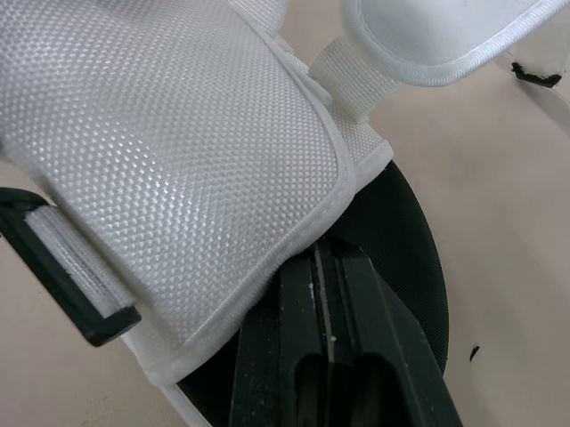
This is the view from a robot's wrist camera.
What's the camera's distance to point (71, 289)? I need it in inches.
2.4 in
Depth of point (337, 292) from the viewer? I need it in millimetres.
64 mm
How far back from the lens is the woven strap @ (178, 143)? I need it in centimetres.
7.2 cm
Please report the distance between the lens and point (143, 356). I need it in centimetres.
7.1 cm
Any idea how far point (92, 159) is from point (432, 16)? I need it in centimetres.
9.4 cm
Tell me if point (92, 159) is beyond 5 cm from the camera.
yes
